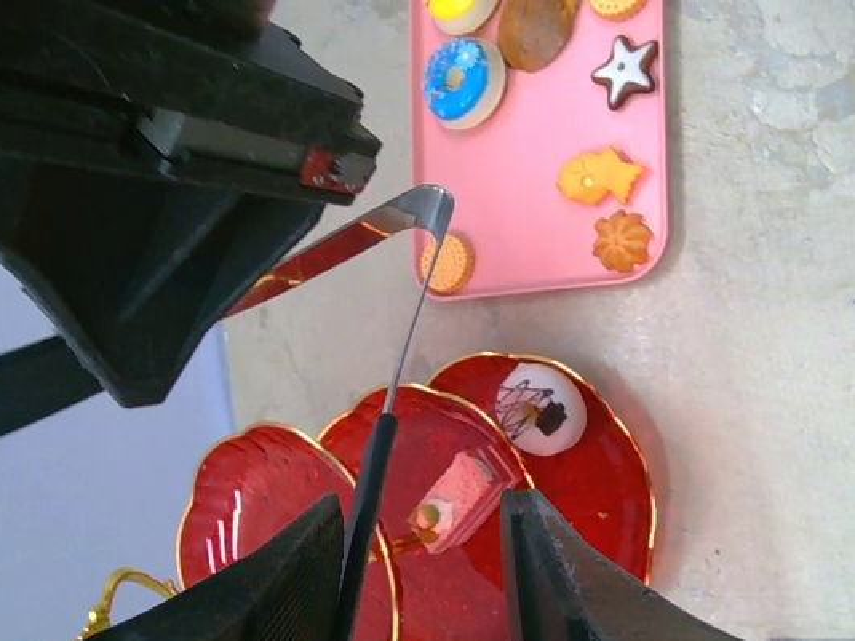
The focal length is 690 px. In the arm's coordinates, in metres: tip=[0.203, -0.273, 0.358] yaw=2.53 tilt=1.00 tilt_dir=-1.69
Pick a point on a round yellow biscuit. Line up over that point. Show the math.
Round yellow biscuit: pixel (449, 278)
Spot straight below the gripper: (782, 436)
Gap right in the picture ≈ -0.248 m
Gap up in the picture ≈ 0.119 m
Picture right, in the arm's axes = (cos(yaw), sin(yaw)) = (cos(2.53), sin(2.53)) = (-0.819, 0.574)
Picture up, in the arm's axes = (-sin(yaw), cos(yaw)) = (-0.574, -0.819)
Move = gap right × picture right + gap up × picture up = -0.248 × (-0.819, 0.574) + 0.119 × (-0.574, -0.819) = (0.135, -0.240) m
New position = tip + move = (0.203, -0.273) + (0.135, -0.240) = (0.338, -0.513) m
Length of the move = √(0.135² + (-0.240)²) = 0.275 m
Lined up before moving (within 0.02 m)? 0.275 ≥ 0.02, so no
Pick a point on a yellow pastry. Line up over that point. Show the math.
Yellow pastry: pixel (595, 176)
Spot straight below the gripper: (782, 436)
Gap right in the picture ≈ -0.120 m
Gap up in the picture ≈ 0.180 m
Picture right, in the arm's axes = (cos(yaw), sin(yaw)) = (cos(2.53), sin(2.53)) = (-0.819, 0.574)
Picture up, in the arm's axes = (-sin(yaw), cos(yaw)) = (-0.574, -0.819)
Move = gap right × picture right + gap up × picture up = -0.120 × (-0.819, 0.574) + 0.180 × (-0.574, -0.819) = (-0.005, -0.216) m
New position = tip + move = (0.203, -0.273) + (-0.005, -0.216) = (0.198, -0.489) m
Length of the move = √((-0.005)² + (-0.216)²) = 0.216 m
Lined up before moving (within 0.02 m)? 0.216 ≥ 0.02, so no
